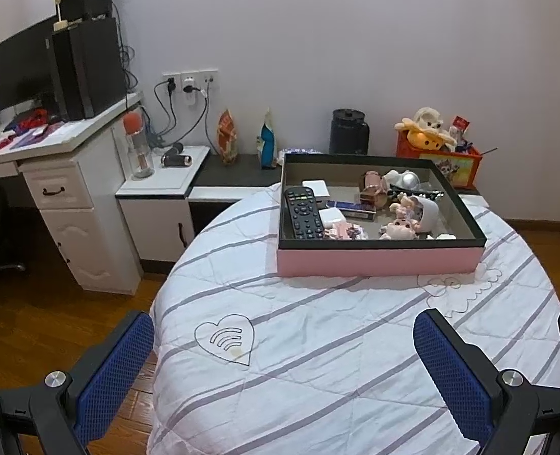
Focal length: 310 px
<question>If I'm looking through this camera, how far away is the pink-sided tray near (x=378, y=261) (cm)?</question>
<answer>37.4 centimetres</answer>
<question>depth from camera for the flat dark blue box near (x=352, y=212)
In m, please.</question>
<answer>0.477 metres</answer>
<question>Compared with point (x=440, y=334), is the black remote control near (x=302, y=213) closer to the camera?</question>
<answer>no</answer>
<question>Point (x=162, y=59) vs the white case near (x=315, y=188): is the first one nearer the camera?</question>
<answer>no</answer>
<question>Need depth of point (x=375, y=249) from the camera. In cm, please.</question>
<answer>36.4 centimetres</answer>
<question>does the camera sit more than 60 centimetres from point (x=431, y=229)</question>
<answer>no</answer>
